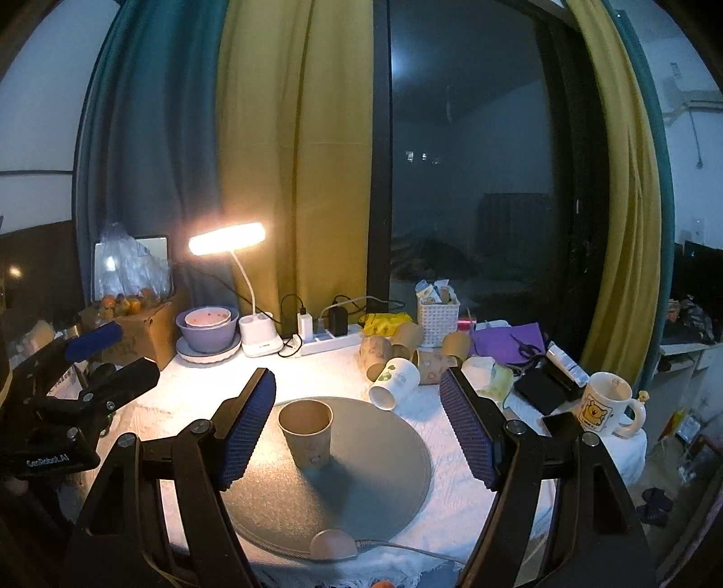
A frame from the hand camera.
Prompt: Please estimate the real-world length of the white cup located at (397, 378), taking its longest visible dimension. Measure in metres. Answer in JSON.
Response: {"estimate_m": 0.101}

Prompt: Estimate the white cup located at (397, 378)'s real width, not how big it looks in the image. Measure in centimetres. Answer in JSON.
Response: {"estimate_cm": 5.5}

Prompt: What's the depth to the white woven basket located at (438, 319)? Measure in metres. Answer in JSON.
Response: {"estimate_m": 0.659}

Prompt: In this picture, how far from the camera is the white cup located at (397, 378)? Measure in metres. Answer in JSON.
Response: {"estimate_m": 0.457}

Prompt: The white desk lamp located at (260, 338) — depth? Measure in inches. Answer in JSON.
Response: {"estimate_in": 26.3}

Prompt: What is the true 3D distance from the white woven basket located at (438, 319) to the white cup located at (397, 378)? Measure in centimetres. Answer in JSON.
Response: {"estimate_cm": 25.4}

